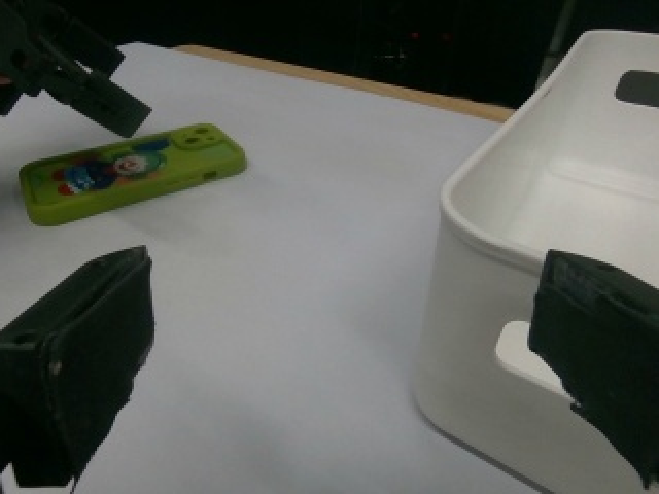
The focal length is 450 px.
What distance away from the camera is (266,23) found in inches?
60.87

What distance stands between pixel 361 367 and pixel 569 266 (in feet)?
0.420

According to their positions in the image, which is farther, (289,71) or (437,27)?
(437,27)

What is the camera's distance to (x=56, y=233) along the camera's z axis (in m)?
0.264

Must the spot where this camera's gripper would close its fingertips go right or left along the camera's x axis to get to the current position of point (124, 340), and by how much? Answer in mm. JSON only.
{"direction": "left", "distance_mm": 37}

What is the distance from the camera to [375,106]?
448 millimetres

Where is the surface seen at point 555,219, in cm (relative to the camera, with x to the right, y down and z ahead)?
(14.0, -1.7, 29.1)

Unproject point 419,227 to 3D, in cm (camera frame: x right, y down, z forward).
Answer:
(5.5, -1.2, 28.2)

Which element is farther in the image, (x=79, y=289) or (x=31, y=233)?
(x=31, y=233)

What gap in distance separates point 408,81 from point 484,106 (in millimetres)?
1633

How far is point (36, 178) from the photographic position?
29.4 centimetres

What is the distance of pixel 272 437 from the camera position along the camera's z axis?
17.1 centimetres

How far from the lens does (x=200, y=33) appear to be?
1528mm

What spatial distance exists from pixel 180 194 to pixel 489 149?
0.218m

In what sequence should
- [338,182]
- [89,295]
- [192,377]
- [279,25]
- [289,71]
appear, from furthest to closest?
[279,25] > [289,71] > [338,182] > [192,377] > [89,295]

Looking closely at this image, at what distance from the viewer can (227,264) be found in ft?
0.811

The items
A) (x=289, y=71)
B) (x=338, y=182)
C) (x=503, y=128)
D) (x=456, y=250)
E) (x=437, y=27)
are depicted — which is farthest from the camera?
(x=437, y=27)

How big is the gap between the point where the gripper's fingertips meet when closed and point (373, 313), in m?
0.115

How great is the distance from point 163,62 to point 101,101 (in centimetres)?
36.8

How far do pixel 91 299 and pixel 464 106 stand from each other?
19.94 inches

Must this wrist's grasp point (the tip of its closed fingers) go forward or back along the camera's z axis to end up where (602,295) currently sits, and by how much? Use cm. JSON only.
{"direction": "back", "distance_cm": 3.9}

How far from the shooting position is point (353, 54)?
1.606 meters

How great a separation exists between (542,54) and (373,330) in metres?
1.683

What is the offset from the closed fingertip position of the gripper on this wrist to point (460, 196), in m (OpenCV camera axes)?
(0.040, -0.022, 0.027)

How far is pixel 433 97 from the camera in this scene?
52.8cm

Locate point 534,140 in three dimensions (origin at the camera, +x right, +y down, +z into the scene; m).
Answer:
(0.109, -0.057, 0.246)

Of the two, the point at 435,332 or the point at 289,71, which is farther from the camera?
the point at 289,71
